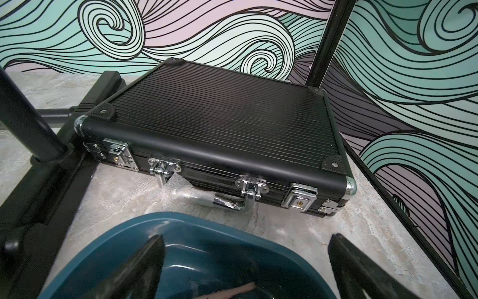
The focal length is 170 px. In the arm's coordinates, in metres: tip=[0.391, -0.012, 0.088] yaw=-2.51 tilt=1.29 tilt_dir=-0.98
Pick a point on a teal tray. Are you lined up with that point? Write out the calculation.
Teal tray: at (181, 222)
Where the gripper would land if it went straight down: (232, 276)
Gap right in the picture ~ -0.044 m
Gap up in the picture ~ 0.020 m
Picture right, in the arm's axes = (cos(yaw), sin(yaw)) = (cos(-2.51), sin(-2.51)) = (-0.807, -0.590)
Picture up, in the arm's axes = (-sin(yaw), cos(yaw)) = (0.590, -0.807)
Move = gap right * picture right + gap up * picture up = -0.044 * (-0.807, -0.590) + 0.020 * (0.590, -0.807) = (0.047, 0.010) m
Goal = tip + move = (0.391, -0.012) + (0.047, 0.010) = (0.438, -0.002) m
Distance to move = sqrt(0.047**2 + 0.010**2) = 0.048 m
Lined up (within 0.02 m)? 0.048 >= 0.02, so no
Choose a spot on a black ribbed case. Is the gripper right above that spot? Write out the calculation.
Black ribbed case: at (219, 116)
Where the gripper would land if it went straight down: (232, 276)
Gap right in the picture ~ -0.030 m
Gap up in the picture ~ 0.144 m
Picture right, in the arm's axes = (cos(yaw), sin(yaw)) = (cos(-2.51), sin(-2.51)) = (-0.807, -0.590)
Picture up, in the arm's axes = (-sin(yaw), cos(yaw)) = (0.590, -0.807)
Move = gap right * picture right + gap up * picture up = -0.030 * (-0.807, -0.590) + 0.144 * (0.590, -0.807) = (0.109, -0.099) m
Goal = tip + move = (0.391, -0.012) + (0.109, -0.099) = (0.500, -0.111) m
Distance to move = sqrt(0.109**2 + (-0.099)**2) = 0.147 m
Lined up (within 0.02 m)? 0.147 >= 0.02, so no
